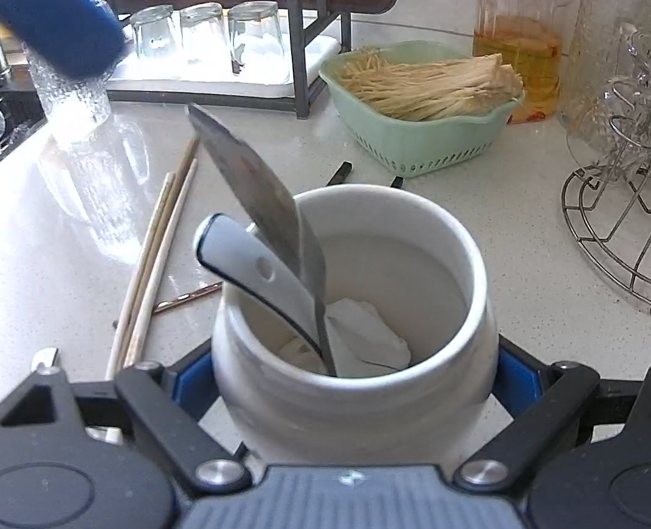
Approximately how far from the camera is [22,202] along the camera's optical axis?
13.97 inches

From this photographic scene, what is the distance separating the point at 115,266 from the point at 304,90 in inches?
9.05

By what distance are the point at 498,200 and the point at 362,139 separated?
0.116 metres

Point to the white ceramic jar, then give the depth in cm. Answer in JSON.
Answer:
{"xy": [353, 392], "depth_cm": 8.1}

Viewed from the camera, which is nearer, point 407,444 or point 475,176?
point 407,444

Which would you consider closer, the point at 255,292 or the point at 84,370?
the point at 255,292

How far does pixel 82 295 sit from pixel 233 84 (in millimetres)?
265

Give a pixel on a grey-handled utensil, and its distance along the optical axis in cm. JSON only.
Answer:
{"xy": [248, 265], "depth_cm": 9.0}

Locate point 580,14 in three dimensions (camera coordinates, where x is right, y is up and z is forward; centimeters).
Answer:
(23.9, 23.3, 32.7)

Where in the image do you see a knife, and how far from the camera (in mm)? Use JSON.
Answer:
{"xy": [254, 200], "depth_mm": 95}

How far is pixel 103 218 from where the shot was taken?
1.086 ft

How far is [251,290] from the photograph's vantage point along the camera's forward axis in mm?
89

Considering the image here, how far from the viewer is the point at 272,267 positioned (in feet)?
0.313

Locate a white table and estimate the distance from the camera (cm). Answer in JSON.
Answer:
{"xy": [497, 217], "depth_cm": 30.9}

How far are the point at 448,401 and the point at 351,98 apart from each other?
0.263 meters

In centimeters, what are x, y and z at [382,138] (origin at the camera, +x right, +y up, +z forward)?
(4.0, 8.9, 30.8)

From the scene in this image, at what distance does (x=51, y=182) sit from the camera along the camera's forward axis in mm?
373

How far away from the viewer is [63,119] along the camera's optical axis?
413mm

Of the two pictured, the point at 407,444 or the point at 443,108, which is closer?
the point at 407,444

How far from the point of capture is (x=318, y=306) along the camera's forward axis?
0.351 feet

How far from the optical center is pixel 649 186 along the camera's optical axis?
0.317 m
